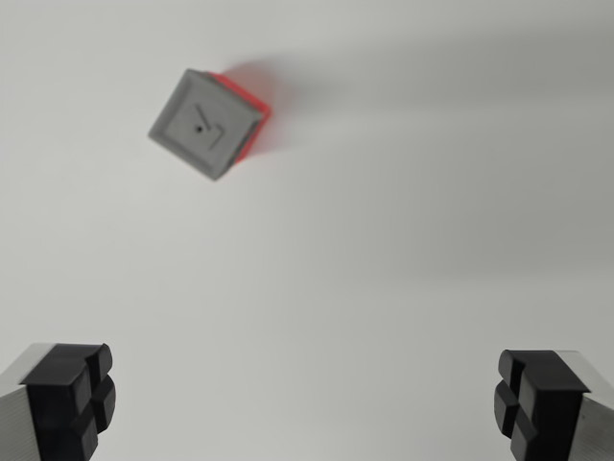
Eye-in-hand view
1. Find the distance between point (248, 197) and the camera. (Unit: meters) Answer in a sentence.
Point (248, 197) has a depth from the camera of 0.451 m.
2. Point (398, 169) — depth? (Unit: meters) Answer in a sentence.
Along the camera's viewing axis, point (398, 169) is 0.442 m out.
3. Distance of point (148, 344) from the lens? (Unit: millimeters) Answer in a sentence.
The z-distance from the camera to point (148, 344) is 492 mm.
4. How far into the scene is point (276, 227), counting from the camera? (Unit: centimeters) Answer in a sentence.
In camera coordinates, point (276, 227) has a depth of 45.8 cm.
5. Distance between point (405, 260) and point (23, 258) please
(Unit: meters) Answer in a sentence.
A string stretched from point (405, 260) to point (23, 258) would measure 0.368 m.
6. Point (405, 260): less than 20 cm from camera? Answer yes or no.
No.
